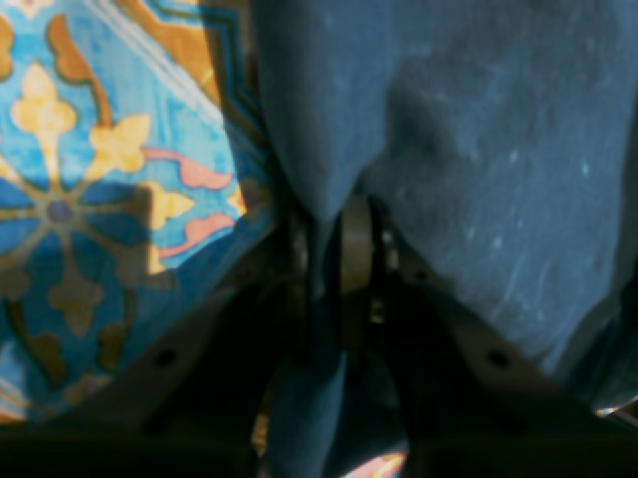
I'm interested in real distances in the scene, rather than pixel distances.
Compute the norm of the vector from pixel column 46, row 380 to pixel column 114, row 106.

About 2.9 inches

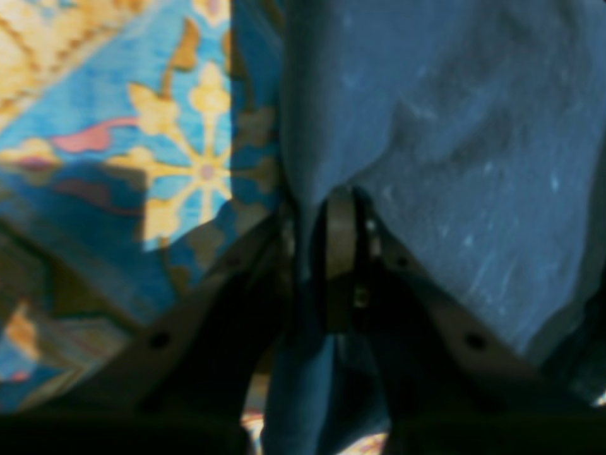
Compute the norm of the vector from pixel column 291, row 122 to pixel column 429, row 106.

About 2.3 inches

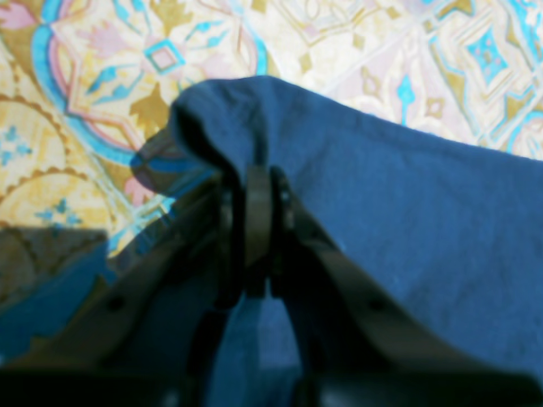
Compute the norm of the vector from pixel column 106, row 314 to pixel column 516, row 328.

About 8.4 inches

